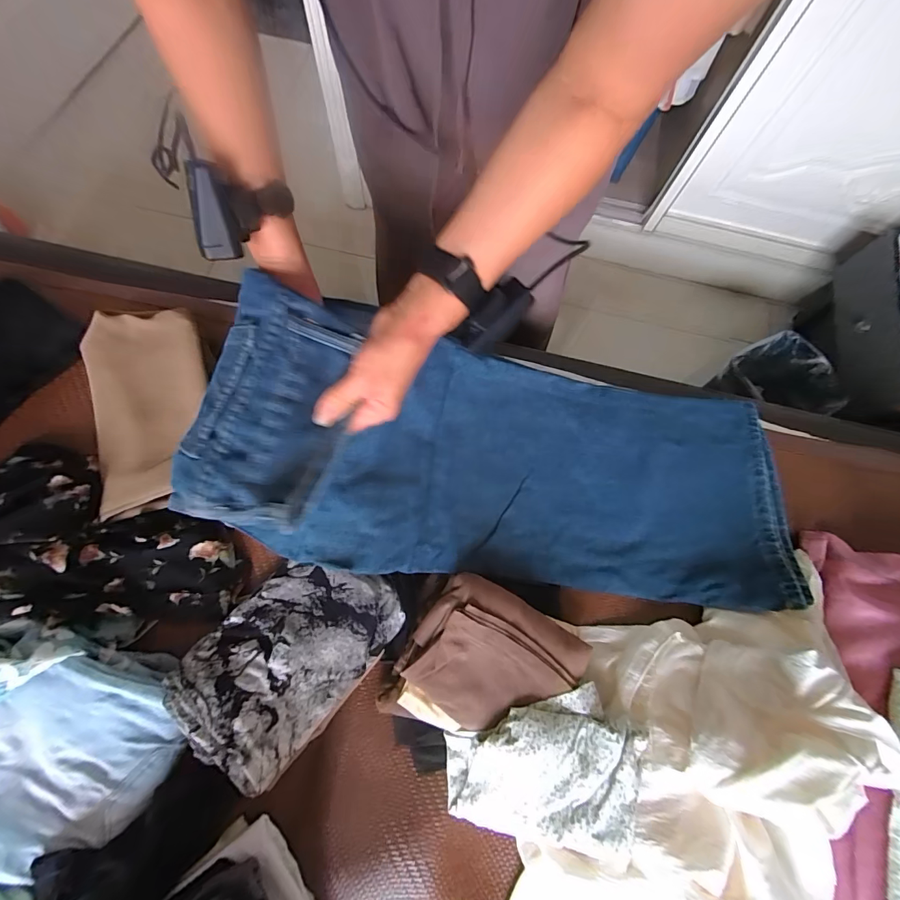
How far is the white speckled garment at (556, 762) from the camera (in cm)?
47.0
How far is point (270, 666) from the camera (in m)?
0.47
